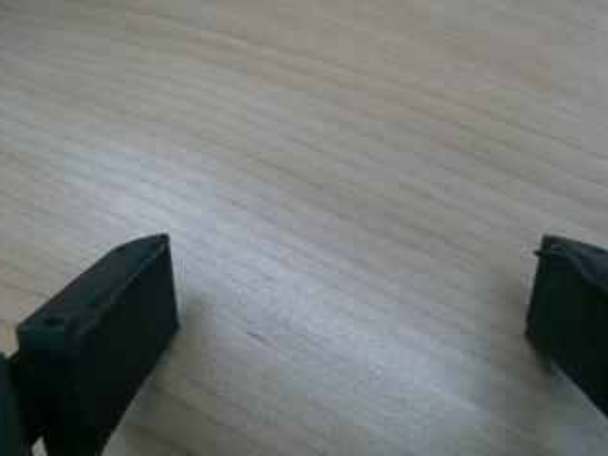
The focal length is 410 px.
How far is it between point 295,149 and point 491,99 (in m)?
0.065

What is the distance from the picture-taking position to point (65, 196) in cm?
11.9

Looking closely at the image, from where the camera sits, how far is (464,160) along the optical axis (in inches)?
4.74

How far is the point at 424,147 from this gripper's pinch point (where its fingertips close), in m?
0.041

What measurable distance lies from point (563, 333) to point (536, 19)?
0.128 m

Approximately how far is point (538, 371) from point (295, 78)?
0.110 meters

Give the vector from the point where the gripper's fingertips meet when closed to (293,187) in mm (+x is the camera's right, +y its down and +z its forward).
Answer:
(-15, -18, 6)

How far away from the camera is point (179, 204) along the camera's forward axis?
117mm

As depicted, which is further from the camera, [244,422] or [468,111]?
[468,111]

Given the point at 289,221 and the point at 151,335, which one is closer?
the point at 151,335

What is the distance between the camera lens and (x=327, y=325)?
10.0 cm

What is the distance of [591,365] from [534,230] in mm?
51

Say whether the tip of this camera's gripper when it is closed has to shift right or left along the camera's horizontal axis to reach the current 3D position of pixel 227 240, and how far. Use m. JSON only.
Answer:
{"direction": "left", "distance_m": 0.032}

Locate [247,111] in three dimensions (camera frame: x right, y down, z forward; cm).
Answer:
(-1.8, -3.7, 13.2)

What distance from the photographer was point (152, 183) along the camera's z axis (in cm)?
12.0

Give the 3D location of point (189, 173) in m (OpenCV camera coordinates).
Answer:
(-0.033, -0.016, 0.121)

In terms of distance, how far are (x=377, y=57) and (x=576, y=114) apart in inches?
2.61

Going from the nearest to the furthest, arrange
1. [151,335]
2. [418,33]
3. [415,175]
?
[151,335], [415,175], [418,33]

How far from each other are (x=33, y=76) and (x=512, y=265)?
16.2 centimetres

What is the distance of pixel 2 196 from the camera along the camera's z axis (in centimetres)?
12.0

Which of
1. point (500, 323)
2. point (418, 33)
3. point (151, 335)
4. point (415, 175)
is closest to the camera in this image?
point (151, 335)

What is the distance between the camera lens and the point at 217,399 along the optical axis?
9.3cm

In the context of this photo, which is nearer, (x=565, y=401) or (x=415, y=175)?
(x=565, y=401)

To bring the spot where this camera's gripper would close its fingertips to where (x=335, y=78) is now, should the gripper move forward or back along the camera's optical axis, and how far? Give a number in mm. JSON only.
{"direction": "forward", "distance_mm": 25}

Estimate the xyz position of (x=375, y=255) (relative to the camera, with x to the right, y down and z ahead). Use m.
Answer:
(0.019, 0.007, 0.107)

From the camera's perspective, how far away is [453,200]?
11.4 centimetres

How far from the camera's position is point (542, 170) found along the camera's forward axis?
4.65 inches
